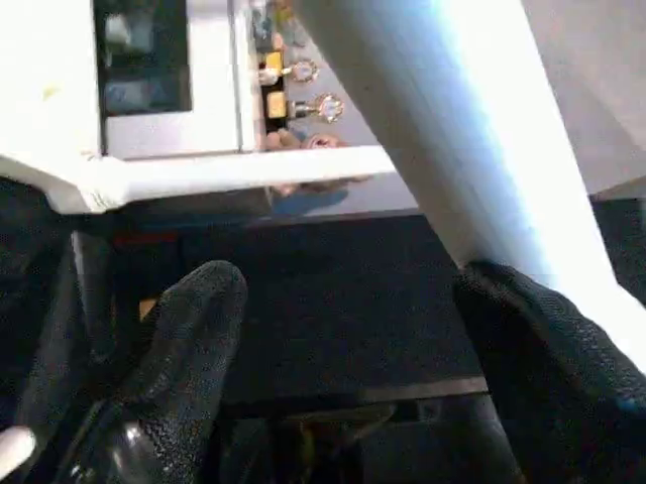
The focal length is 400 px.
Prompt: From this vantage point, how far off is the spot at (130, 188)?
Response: Approximately 42.3 cm

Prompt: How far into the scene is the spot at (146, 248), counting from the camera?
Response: Approximately 59.5 cm

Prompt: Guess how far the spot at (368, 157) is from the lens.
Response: Approximately 44.1 cm

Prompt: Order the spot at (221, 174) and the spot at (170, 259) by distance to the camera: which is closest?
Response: The spot at (221, 174)

